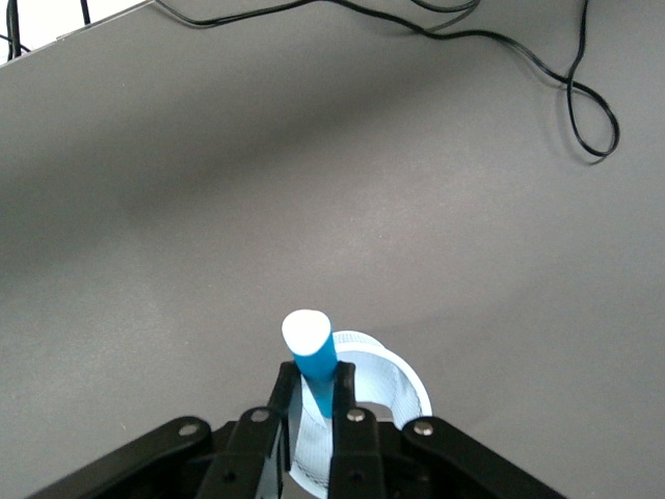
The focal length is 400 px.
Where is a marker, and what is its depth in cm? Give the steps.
Pixel: (306, 327)
Endpoints: (300, 370), (336, 353)
Size in pixels = √((336 - 300)² + (370 - 353)²) = 40 px
Real size ≈ 1.4 cm
Distance from the camera = focal length · real size / size in pixels = 400 · 1.4 / 40 = 14.0 cm
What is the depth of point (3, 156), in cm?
35.2
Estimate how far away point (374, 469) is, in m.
0.089
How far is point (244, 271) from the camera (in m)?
0.336
